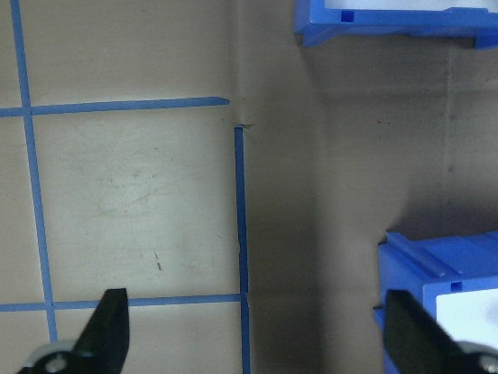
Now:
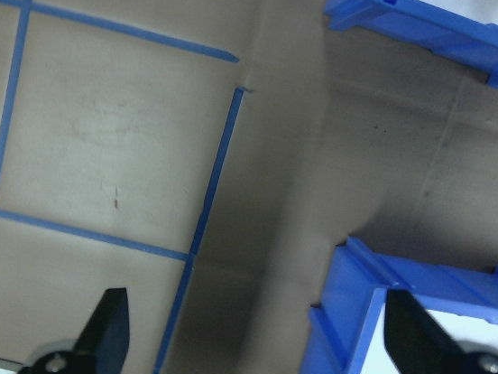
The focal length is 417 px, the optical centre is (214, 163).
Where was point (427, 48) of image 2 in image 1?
[404, 33]
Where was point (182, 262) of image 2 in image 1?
[237, 302]
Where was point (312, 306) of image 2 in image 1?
[375, 309]
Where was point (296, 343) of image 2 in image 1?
[370, 349]
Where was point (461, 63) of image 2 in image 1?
[442, 36]
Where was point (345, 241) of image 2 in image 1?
[386, 238]
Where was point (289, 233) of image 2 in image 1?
[328, 246]
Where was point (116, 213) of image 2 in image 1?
[162, 275]
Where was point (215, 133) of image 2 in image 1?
[229, 174]
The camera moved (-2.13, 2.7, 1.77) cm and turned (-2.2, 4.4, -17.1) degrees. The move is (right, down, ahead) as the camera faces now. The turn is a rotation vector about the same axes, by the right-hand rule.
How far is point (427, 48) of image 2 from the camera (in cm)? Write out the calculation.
Match in image 1: (404, 33)
Lens distortion: small
Corrected for the turn = (404, 33) rotated by (2.2, -4.4, 17.1) degrees = (400, 76)
Disparity in y = 76 - 48 = 28 px
Pixels from centre = 76 - 163 = -87 px
Depth = (focal length * move down - pixels from centre * move ahead) / disparity = (417 * 2.7 - (-87) * 1.77) / 28 = (1125.9 - (-153.99)) / 28 = 1279.89 / 28 = 45.7 cm
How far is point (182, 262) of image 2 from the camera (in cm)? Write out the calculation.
Match in image 1: (237, 302)
Lens distortion: small
Corrected for the turn = (237, 302) rotated by (2.2, -4.4, 17.1) degrees = (166, 281)
Disparity in y = 281 - 262 = 19 px
Pixels from centre = 281 - 163 = 118 px
Depth = (focal length * move down - pixels from centre * move ahead) / disparity = (417 * 2.7 - 118 * 1.77) / 19 = (1125.9 - 208.86) / 19 = 917.04 / 19 = 48.3 cm
